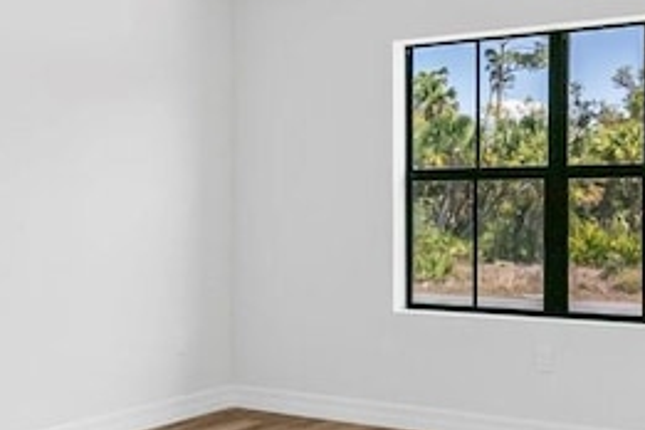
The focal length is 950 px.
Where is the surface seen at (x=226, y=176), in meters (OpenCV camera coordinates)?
(-0.55, -0.22, 5.52)

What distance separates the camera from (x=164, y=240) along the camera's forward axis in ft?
16.7

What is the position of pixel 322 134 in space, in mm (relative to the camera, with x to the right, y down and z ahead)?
(4, -441, 5230)

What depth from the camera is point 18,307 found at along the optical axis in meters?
4.34

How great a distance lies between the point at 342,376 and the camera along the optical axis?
16.9 ft

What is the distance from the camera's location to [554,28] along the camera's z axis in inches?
179

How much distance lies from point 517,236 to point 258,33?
190 centimetres

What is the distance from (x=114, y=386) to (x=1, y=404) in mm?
655

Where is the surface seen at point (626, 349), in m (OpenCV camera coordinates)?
(1.39, 0.62, 4.30)

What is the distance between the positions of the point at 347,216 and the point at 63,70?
1.63 m

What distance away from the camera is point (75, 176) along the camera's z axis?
15.1ft

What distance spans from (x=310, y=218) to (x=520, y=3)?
1.62 meters

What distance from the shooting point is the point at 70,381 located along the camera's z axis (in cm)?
457

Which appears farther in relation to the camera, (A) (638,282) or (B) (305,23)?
(B) (305,23)

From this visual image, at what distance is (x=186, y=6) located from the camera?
17.2ft

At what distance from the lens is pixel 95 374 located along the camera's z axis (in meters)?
4.69

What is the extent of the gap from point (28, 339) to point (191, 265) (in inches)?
44.1

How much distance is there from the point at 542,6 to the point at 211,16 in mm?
1901

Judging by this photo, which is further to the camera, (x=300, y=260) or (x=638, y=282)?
(x=300, y=260)

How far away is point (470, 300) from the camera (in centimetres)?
493
